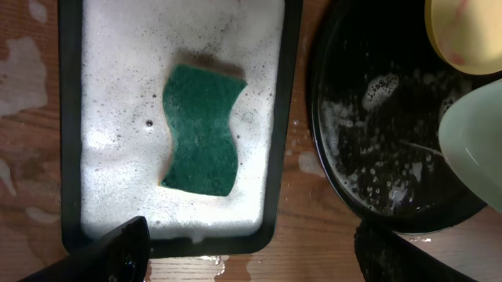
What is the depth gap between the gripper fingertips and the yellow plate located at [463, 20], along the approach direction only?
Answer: 0.262 m
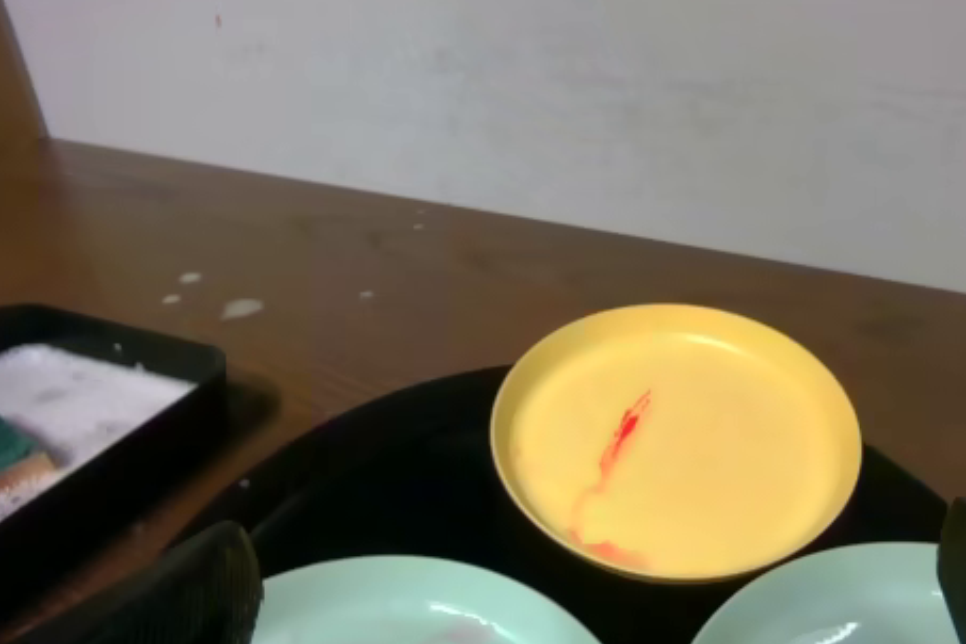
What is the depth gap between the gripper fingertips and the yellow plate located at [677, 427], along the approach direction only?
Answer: 0.233 m
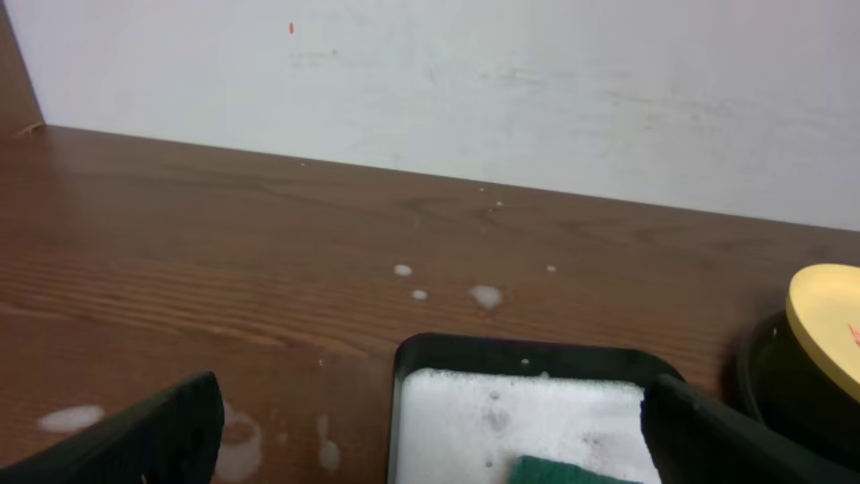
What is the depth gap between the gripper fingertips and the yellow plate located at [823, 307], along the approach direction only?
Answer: 0.249 m
